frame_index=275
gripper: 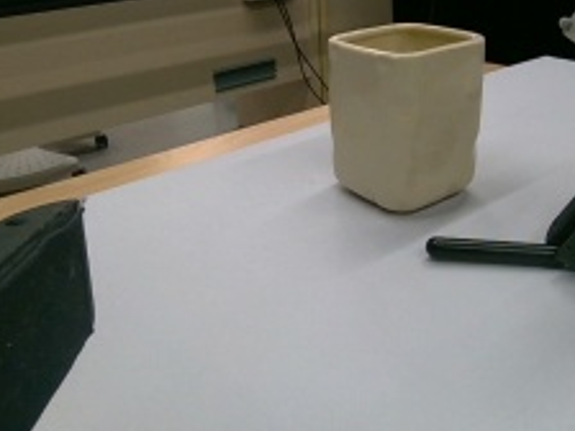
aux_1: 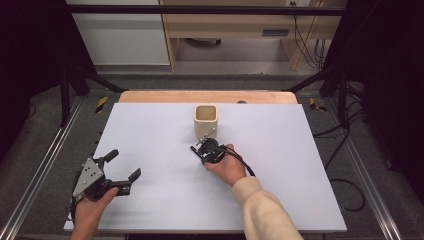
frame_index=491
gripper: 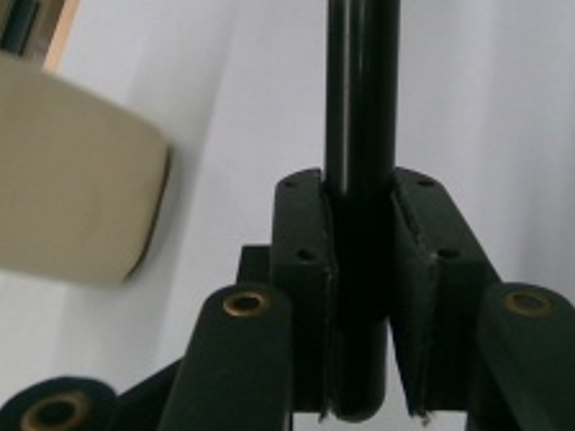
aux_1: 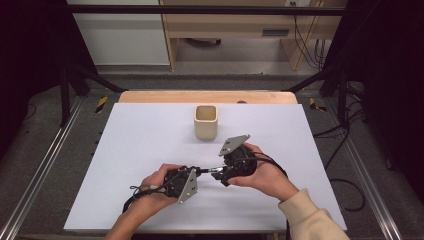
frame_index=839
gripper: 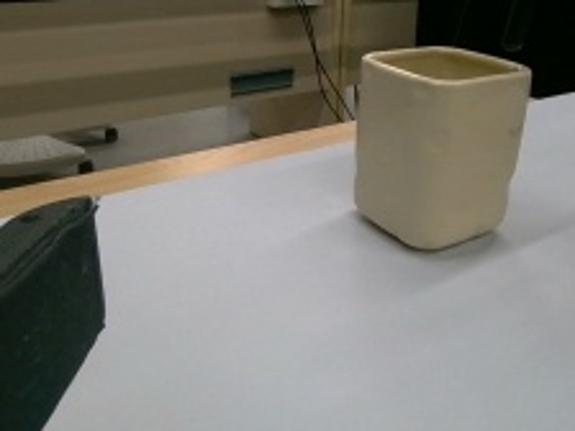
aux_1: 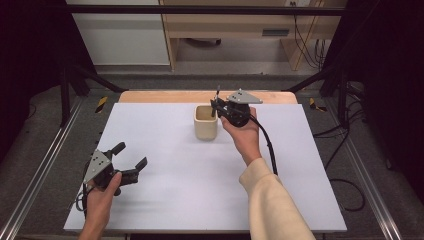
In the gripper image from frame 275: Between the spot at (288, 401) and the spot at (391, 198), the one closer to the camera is the spot at (288, 401).
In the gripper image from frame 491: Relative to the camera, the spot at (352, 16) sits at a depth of 0.080 m.
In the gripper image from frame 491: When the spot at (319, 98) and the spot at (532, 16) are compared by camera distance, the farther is the spot at (319, 98).
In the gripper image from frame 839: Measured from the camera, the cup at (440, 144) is 0.299 m away.
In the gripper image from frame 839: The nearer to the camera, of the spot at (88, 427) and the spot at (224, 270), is the spot at (88, 427).
